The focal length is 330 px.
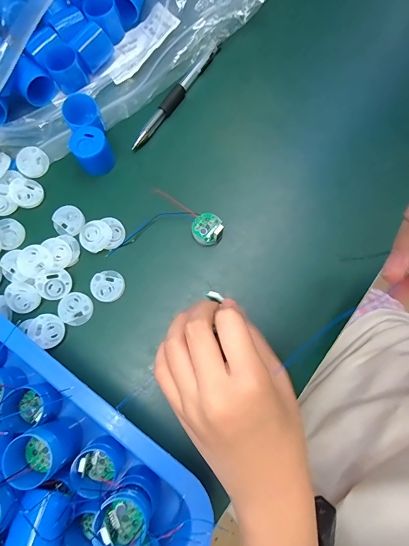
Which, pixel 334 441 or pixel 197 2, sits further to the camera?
pixel 334 441

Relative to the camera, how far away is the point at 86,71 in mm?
299

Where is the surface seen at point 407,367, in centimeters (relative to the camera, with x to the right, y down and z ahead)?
(24.3, 11.2, 39.6)

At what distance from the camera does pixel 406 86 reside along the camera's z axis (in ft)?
1.031

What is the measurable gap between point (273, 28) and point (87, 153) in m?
0.226

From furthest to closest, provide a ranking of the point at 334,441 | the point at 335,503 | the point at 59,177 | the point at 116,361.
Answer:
1. the point at 334,441
2. the point at 335,503
3. the point at 59,177
4. the point at 116,361

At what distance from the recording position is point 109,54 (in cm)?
31.0

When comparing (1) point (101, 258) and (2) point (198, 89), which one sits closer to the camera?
(1) point (101, 258)

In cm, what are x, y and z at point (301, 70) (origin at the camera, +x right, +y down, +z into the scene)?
(9.4, -19.7, 32.3)

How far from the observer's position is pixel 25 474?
0.198 m

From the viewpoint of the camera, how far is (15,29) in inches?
10.00

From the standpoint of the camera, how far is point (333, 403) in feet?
1.351

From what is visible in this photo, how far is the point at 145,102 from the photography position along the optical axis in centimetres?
30.3

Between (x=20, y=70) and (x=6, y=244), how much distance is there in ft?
0.505

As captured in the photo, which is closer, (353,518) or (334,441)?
(353,518)

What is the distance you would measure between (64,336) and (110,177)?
141mm

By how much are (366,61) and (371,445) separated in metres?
0.392

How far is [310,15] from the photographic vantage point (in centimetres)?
33.0

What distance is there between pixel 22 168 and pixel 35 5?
0.401ft

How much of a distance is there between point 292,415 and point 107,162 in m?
0.244

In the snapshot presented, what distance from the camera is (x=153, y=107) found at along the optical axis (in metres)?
0.299

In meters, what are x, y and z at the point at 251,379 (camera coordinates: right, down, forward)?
(0.026, 0.059, 0.184)

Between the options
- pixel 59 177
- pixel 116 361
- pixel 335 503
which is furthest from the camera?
pixel 335 503
